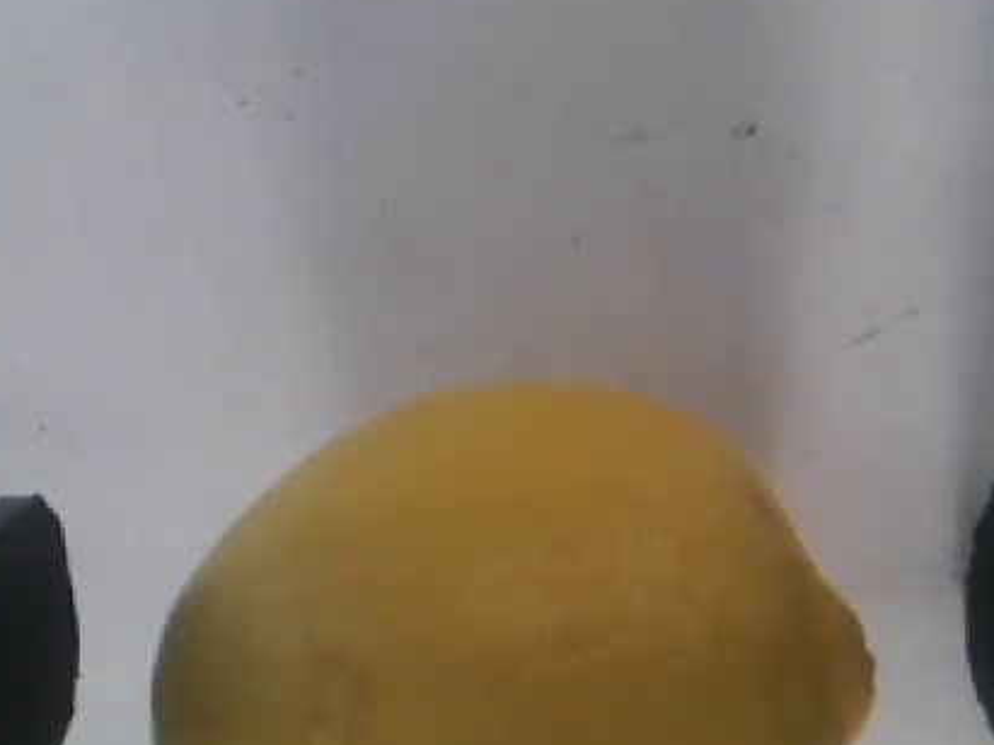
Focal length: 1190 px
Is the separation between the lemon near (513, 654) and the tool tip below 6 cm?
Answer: Yes.
